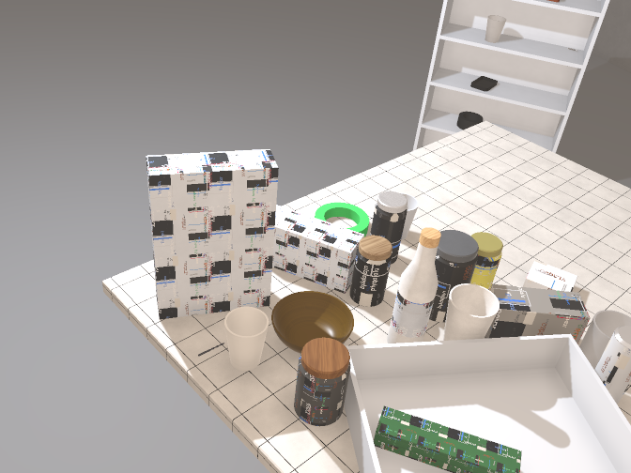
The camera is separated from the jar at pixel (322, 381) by eighty-seven centimetres.
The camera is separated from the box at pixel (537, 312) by one hundred four centimetres.
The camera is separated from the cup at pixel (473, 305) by one hundred seven centimetres.
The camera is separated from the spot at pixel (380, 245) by one hundred ten centimetres.
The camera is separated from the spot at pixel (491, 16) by two hundred sixty-four centimetres.
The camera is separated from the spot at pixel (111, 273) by two hundred twenty-two centimetres.
